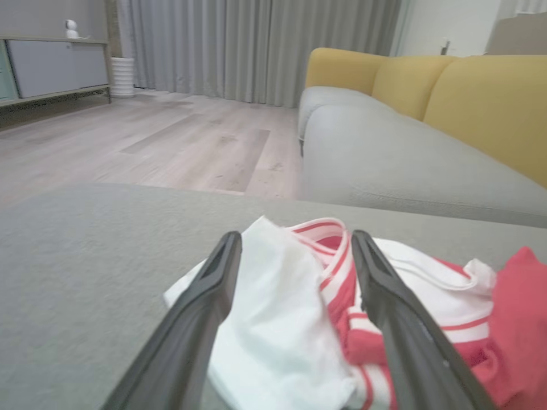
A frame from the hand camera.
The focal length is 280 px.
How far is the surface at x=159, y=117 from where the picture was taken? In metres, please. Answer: About 2.3 m
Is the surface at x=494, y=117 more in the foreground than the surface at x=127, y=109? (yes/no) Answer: Yes
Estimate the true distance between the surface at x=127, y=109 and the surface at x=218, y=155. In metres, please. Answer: About 1.3 m
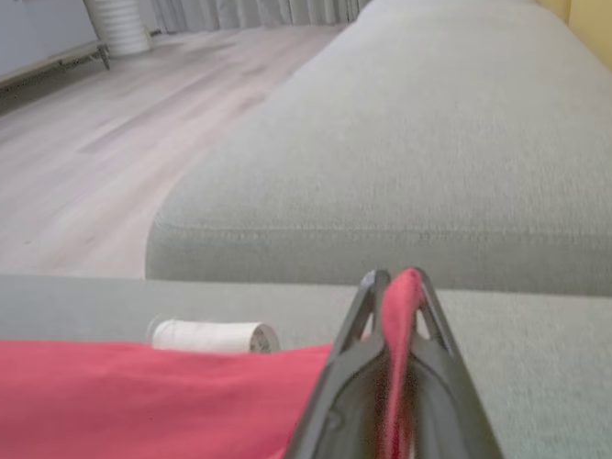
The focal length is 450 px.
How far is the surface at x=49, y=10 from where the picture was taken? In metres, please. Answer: About 2.5 m
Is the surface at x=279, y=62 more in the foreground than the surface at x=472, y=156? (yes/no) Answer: No
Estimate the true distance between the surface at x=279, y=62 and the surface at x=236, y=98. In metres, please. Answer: About 0.6 m
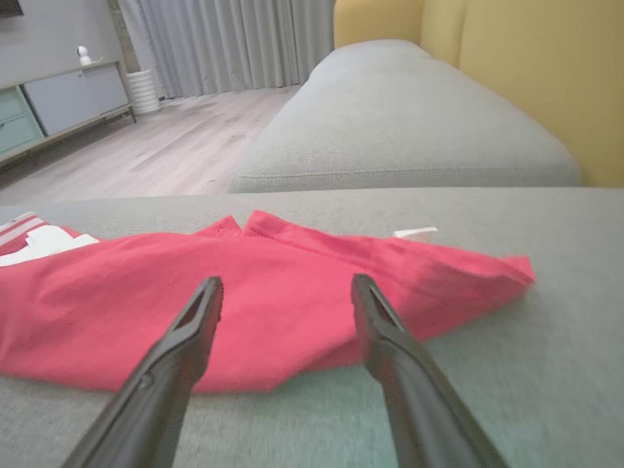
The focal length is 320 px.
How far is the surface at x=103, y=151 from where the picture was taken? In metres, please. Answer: About 2.1 m
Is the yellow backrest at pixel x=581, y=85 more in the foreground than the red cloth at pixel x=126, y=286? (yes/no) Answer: No
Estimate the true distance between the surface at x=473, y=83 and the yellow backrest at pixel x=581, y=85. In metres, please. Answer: About 0.3 m
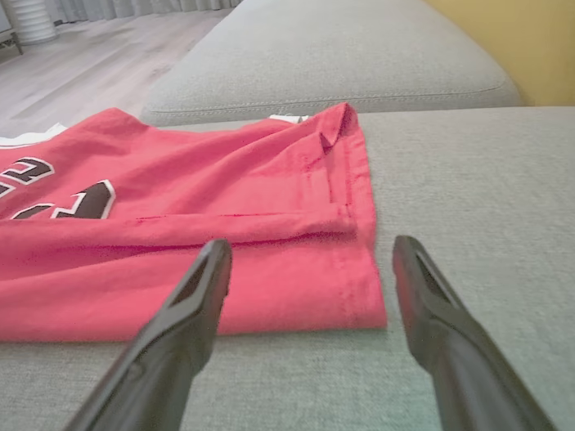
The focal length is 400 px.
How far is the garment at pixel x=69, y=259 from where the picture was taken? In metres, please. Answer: About 0.2 m
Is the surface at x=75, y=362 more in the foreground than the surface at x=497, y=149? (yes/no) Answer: Yes
